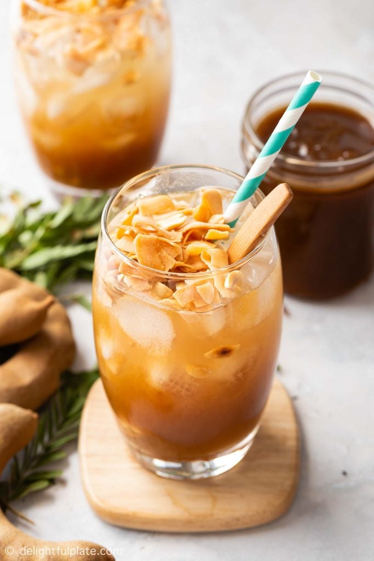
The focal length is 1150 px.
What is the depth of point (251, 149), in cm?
61.3
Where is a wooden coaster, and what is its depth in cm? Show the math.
Position in the image: (190, 498)
Endpoints: (82, 476), (298, 476)
Apparent span = 298 - 82 = 216 px
Physical span ≈ 9.9 cm
Depth = focal length × physical span / apparent span = 1150 × 9.9 / 216 = 52.7 cm
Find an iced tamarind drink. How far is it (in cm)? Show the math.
Position in the image: (185, 321)
Endpoints: (171, 168), (196, 475)
Apparent span = √((196 - 171)² + (475 - 168)²) = 308 px
Physical span ≈ 13.0 cm
Depth = focal length × physical span / apparent span = 1150 × 13.0 / 308 = 48.5 cm
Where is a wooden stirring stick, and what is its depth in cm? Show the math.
Position in the image: (259, 222)
Endpoints: (229, 260), (288, 186)
Apparent span = √((288 - 229)² + (260 - 186)²) = 95 px
Physical span ≈ 3.8 cm
Depth = focal length × physical span / apparent span = 1150 × 3.8 / 95 = 46.0 cm
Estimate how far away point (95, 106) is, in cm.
63.8
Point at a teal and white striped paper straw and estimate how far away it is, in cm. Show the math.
Position in the image: (272, 146)
Endpoints: (228, 223), (316, 72)
Apparent span = √((316 - 228)² + (223 - 72)²) = 175 px
Physical span ≈ 7.1 cm
Depth = focal length × physical span / apparent span = 1150 × 7.1 / 175 = 46.7 cm
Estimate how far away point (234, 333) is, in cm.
47.2
